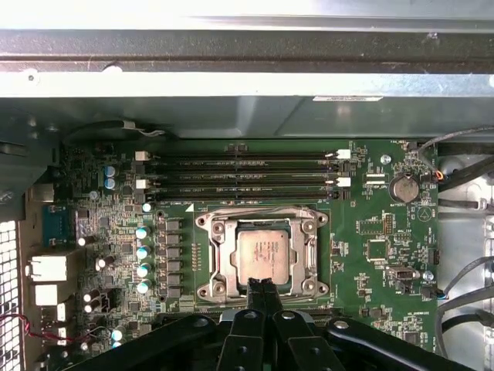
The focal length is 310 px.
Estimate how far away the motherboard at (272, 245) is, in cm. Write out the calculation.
Physical size ≈ 29.1 cm
Edges: (69, 249), (436, 242)
Apparent size = √((436 - 69)² + (249 - 242)²) = 367 px
Distance from the camera = focal length · physical size / apparent size = 310 · 29.1 / 367 = 24.6 cm
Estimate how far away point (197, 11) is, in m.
0.084
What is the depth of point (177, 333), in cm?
9.9
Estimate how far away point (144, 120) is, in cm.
19.2
